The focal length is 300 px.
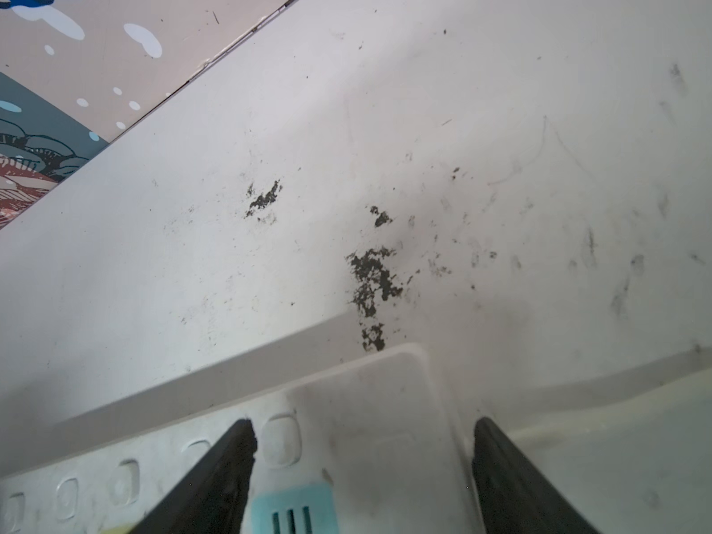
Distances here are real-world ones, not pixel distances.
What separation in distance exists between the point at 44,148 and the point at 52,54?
0.107 metres

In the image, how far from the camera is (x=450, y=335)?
12.6 centimetres

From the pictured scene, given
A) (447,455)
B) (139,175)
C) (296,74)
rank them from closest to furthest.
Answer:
1. (447,455)
2. (296,74)
3. (139,175)

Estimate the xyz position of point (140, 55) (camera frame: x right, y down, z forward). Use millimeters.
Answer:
(-191, -176, 268)

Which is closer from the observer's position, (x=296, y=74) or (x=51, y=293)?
(x=296, y=74)

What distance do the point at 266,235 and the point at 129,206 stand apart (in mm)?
148

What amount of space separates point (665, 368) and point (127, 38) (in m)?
0.399

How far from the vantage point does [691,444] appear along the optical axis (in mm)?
91

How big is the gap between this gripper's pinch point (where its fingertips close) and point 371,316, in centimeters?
5.5

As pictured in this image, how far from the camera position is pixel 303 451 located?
0.105m

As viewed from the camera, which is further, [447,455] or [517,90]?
[517,90]

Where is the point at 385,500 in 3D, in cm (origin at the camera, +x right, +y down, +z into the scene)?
(0.9, 6.6, 9.2)

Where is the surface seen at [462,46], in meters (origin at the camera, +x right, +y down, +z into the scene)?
(0.057, -0.110, 0.157)

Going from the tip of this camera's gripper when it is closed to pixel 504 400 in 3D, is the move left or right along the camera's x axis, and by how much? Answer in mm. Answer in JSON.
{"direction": "right", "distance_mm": 55}

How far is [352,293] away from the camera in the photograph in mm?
149

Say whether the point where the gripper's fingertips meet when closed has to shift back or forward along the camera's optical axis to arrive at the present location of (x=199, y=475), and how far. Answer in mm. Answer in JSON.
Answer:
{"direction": "back", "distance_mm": 24}

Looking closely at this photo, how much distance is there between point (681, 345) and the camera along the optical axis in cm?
9.7

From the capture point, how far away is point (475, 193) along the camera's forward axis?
0.136 metres

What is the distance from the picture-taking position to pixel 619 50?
12.5cm

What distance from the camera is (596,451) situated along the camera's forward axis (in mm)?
99

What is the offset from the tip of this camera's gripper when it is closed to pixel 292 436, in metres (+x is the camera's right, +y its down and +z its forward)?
(-0.024, 0.007, 0.013)

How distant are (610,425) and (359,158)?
0.496 ft

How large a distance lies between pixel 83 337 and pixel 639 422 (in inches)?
12.67

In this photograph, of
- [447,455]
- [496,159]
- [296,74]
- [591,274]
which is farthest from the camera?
[296,74]

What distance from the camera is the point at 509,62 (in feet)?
0.472

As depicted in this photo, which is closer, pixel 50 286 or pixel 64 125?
pixel 50 286

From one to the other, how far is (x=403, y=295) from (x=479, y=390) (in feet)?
0.155
